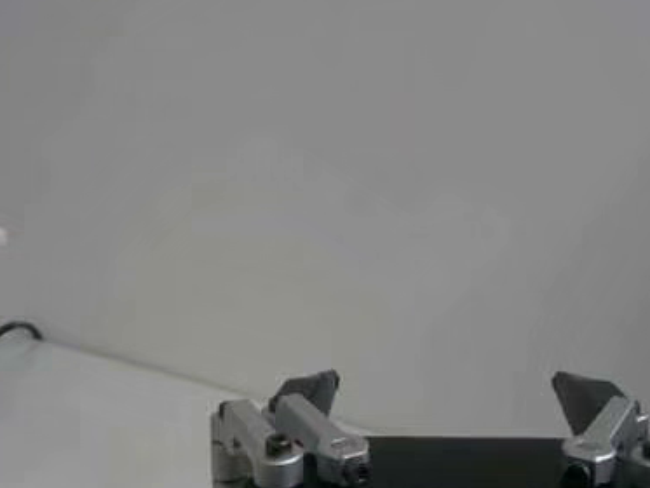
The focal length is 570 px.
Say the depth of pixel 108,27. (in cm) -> Approximately 60.9 cm
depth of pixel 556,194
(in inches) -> Approximately 19.4 in
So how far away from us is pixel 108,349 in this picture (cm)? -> Approximately 63.5 cm
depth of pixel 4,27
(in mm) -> Approximately 638 mm
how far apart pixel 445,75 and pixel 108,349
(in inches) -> Approximately 17.3 in
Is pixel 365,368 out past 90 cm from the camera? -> No
